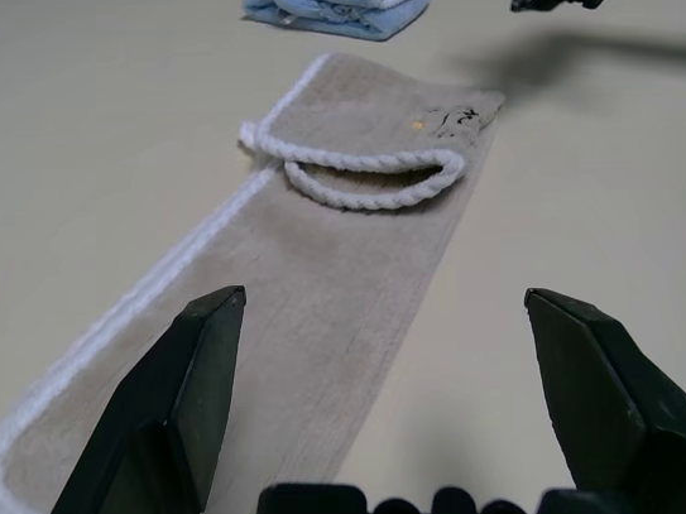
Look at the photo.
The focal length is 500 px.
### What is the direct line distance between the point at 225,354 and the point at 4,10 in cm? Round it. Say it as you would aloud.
Seventy-two centimetres

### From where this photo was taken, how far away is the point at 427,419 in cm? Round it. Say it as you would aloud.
Nineteen centimetres

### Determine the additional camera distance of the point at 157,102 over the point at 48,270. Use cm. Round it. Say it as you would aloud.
Fourteen centimetres

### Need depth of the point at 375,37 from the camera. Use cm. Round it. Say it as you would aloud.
Forty-six centimetres

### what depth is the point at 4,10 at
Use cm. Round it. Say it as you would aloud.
Sixty-one centimetres

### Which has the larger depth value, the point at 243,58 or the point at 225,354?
The point at 243,58

